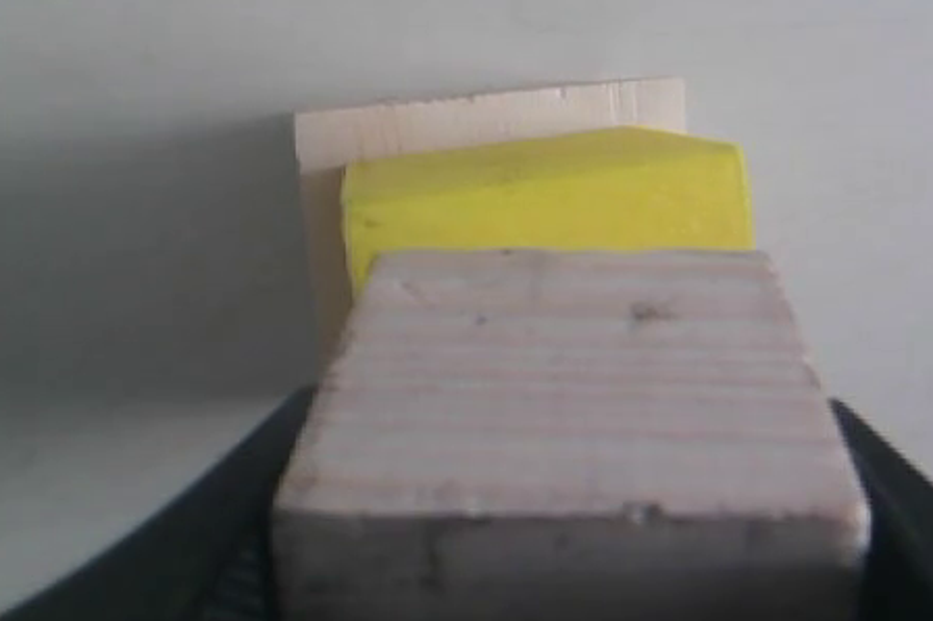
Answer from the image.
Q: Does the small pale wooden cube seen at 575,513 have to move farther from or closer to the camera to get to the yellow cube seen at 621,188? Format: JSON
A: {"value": "farther"}
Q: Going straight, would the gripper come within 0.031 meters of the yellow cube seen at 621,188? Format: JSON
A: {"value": true}
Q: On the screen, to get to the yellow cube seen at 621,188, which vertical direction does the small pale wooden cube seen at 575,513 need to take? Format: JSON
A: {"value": "up"}
